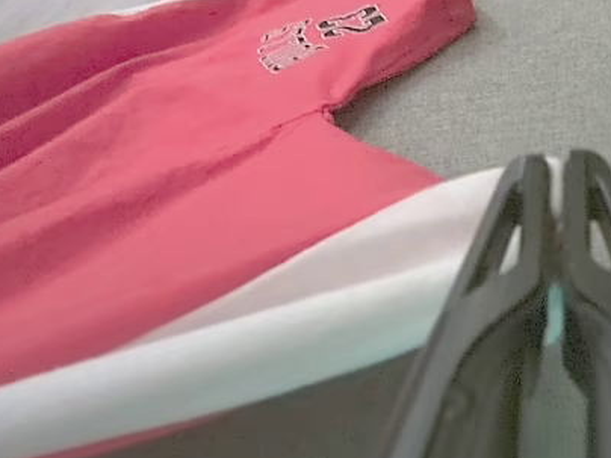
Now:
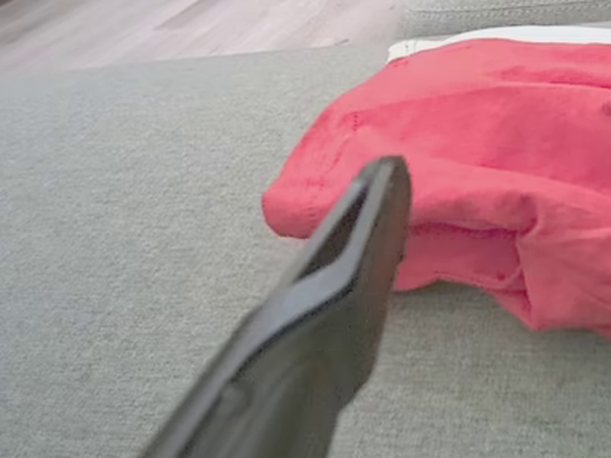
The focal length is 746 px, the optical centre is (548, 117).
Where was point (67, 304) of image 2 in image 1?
out of view
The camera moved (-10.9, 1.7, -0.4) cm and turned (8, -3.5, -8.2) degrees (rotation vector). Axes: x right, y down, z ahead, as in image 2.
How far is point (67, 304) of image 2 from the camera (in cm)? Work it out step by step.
In image 1: out of view, so can't triangulate
Depth by eye ≈ 28.3 cm
